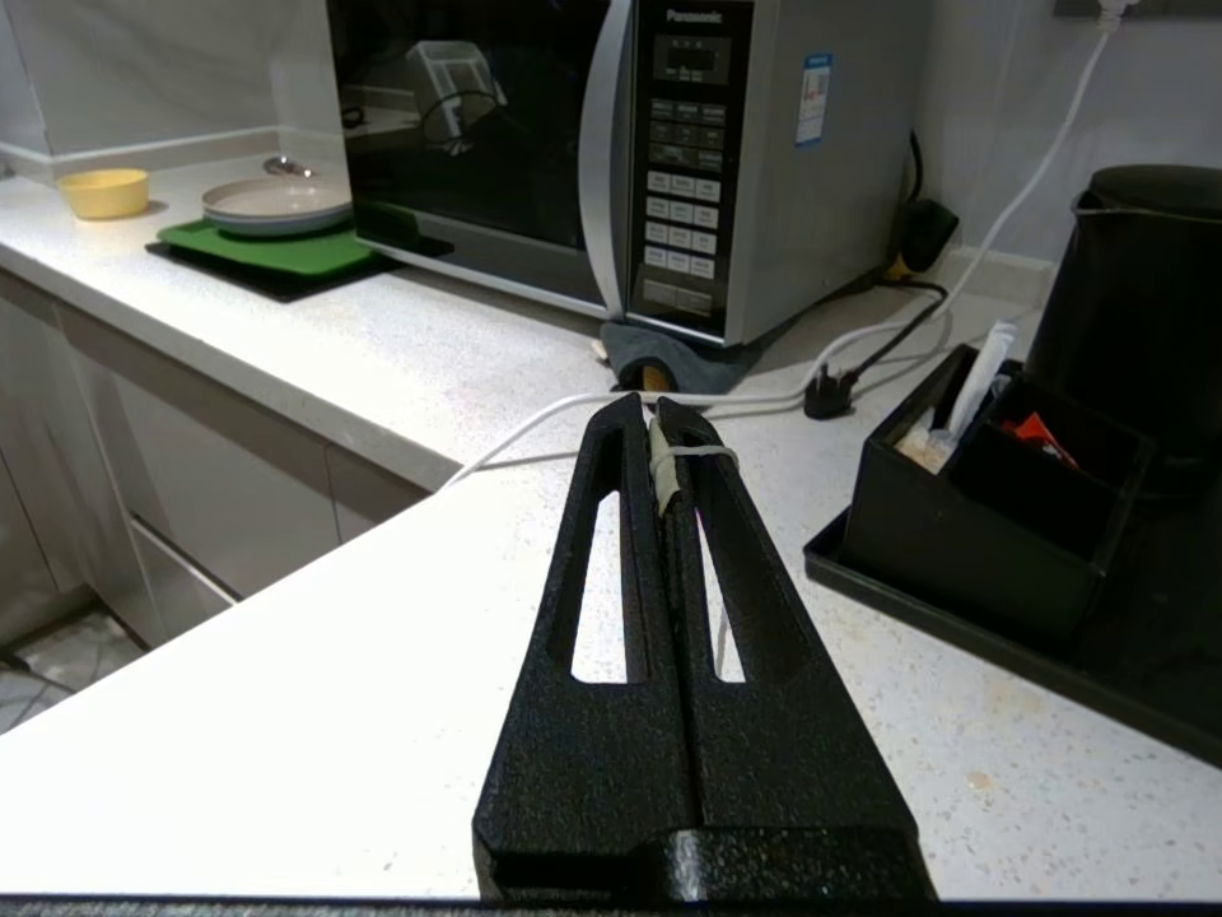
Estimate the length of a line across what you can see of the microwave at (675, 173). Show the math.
True size ≈ 55.9 cm
Opposite edges: (349, 173), (904, 173)
Size in the image = 904 - 349 = 555 px
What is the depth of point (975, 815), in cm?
33.9
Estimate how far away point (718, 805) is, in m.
0.07
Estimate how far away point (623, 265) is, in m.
0.68
